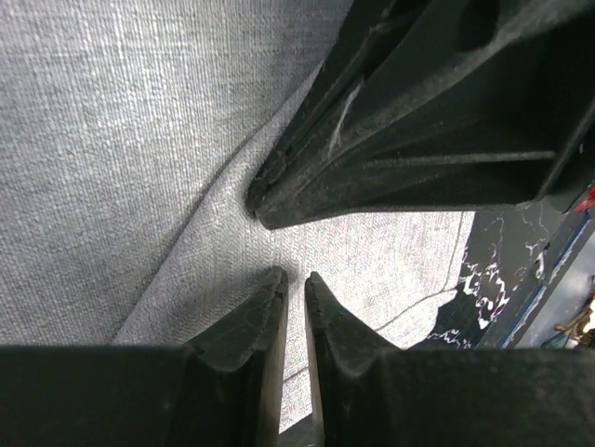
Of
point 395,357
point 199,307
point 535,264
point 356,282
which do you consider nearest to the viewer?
point 395,357

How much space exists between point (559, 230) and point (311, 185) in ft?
1.19

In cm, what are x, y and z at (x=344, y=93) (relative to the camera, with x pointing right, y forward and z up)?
(1.1, 9.7, 3.1)

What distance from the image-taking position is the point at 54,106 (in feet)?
0.28

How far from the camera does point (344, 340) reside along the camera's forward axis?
0.08 meters

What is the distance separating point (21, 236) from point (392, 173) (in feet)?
0.31

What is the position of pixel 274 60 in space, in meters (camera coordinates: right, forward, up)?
(-0.006, 0.113, 0.046)

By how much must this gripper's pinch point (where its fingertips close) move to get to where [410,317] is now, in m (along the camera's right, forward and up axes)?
(0.062, 0.066, -0.031)

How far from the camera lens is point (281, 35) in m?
0.11

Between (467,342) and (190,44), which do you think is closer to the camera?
(190,44)

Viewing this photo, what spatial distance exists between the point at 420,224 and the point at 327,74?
0.11m

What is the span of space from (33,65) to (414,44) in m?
0.08

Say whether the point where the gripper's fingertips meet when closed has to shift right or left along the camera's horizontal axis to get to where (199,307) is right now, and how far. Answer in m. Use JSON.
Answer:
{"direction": "left", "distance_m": 0.030}

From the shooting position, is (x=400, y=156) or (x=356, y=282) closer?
(x=400, y=156)

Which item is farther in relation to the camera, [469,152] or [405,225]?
[405,225]

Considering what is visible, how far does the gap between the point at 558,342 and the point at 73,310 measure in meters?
0.69

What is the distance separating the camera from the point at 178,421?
0.04 m

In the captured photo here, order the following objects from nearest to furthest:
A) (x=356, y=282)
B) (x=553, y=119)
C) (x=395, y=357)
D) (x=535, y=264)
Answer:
(x=395, y=357)
(x=553, y=119)
(x=356, y=282)
(x=535, y=264)

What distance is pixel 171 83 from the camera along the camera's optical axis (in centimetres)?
9.9

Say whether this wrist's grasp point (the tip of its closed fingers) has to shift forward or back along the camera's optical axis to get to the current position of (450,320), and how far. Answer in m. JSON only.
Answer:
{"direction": "forward", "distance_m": 0.141}

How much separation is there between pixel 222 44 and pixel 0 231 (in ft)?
0.22

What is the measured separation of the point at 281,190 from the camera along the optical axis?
0.11 metres

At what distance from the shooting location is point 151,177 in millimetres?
105

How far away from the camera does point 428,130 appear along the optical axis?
9.6 centimetres

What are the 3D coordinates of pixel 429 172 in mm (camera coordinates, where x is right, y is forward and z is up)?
(37, 114, 14)

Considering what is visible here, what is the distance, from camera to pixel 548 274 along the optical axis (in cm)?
41.1

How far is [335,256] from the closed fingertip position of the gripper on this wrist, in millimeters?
22
